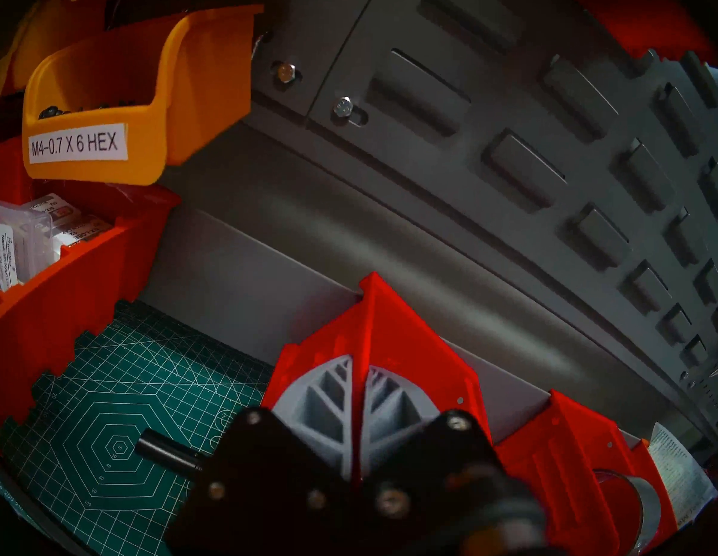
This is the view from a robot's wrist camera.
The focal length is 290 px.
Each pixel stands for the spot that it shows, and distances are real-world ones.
Q1. Calculate the distance from the point at <571, 283> to the point at <230, 168>. Answer in a sentence.
A1. Between the point at <571, 283> and the point at <230, 168>, the distance is 23.1 centimeters.

Q2. Say whether the point at <103, 299> sits closer to the lens than the point at <217, 200> does.
A2. Yes

Q3. Estimate the distance between the camera and the point at <186, 177>. Tell me briefly.
A3. The point at <186, 177> is at a depth of 16.2 centimeters.

Q4. Which is nearest the camera out of the point at <499, 269> and the point at <260, 150>? Answer in a sentence.
A4. Of the point at <499, 269> and the point at <260, 150>, the camera is closer to the point at <260, 150>.

